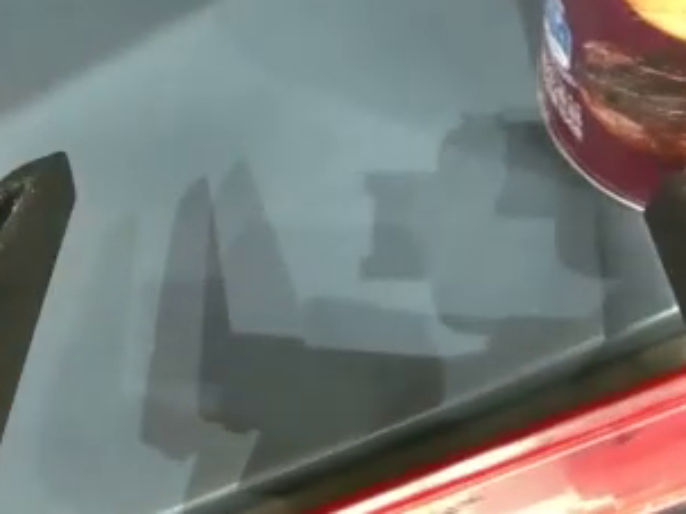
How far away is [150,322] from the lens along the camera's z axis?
155mm

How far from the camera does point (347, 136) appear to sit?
15.3 cm

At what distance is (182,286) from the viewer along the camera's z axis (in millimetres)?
155

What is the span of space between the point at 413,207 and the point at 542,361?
37mm

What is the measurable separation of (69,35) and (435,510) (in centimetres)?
14.3

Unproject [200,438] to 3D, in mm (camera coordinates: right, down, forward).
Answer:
(-29, 36, 147)

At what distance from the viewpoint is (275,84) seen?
0.16 metres

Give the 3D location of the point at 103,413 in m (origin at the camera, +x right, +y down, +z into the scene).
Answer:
(-0.050, 0.032, 0.152)

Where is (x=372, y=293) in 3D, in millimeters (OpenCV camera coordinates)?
(5, 7, 143)

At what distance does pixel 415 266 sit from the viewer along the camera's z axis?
14.2 cm

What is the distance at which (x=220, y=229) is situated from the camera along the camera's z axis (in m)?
0.16

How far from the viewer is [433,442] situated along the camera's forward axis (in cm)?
13.7

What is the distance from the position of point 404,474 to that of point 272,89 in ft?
0.28

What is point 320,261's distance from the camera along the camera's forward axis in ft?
0.48

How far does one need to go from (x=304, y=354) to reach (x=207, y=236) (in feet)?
0.11

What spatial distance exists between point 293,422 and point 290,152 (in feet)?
0.18

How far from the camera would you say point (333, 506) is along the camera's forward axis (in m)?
0.14

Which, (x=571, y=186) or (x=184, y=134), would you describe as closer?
(x=571, y=186)

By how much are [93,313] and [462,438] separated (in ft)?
0.27

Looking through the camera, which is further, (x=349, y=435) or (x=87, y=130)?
(x=87, y=130)
